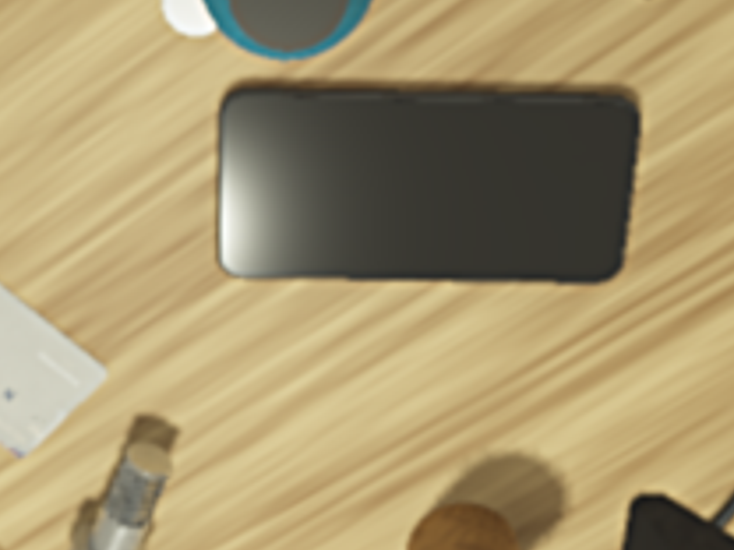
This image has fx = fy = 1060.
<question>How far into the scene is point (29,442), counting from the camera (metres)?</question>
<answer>~0.423 m</answer>
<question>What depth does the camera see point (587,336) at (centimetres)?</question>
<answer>~42.4 cm</answer>
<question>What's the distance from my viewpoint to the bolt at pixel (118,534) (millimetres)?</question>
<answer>~415 mm</answer>
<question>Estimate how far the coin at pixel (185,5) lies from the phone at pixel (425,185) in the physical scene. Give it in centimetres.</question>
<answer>~10.6 cm</answer>
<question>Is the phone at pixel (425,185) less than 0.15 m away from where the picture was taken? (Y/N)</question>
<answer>N</answer>
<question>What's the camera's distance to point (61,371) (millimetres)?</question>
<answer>~411 mm</answer>
